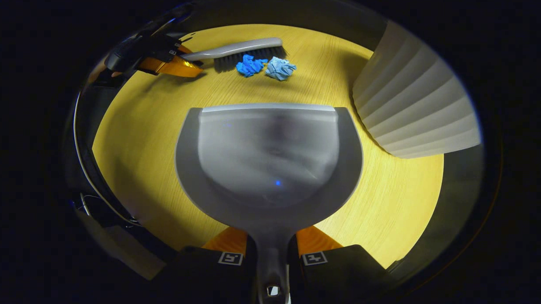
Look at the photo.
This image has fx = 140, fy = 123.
How much distance separates the camera from the dustpan at (269,162) (centimetres)?
15.4 cm
Looking at this photo, what's the depth of the spot at pixel (292,140) (centimetres)?
15.7 cm
Depth difference? the spot at pixel (160,140) vs. the spot at pixel (326,146). Give it in centimetres.
3.0 cm
What is the depth value of the spot at pixel (287,249) (centimetres)?
7.6 cm
what depth is the spot at pixel (265,97) at
Give it in centimetres.
19.5 cm
Estimate the distance from the camera to the spot at pixel (312,55). Give it in centimetres.
22.4 cm
